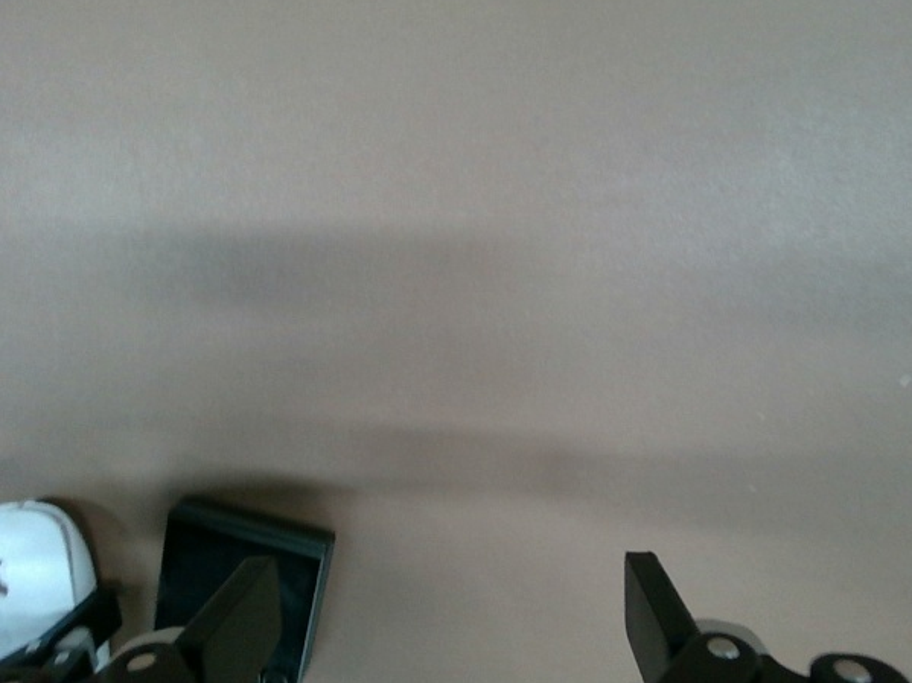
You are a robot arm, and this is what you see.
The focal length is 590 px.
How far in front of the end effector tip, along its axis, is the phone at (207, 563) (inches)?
Approximately 3.4 in.
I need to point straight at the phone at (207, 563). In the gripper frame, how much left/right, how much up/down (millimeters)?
Move 111 mm left and 43 mm down.
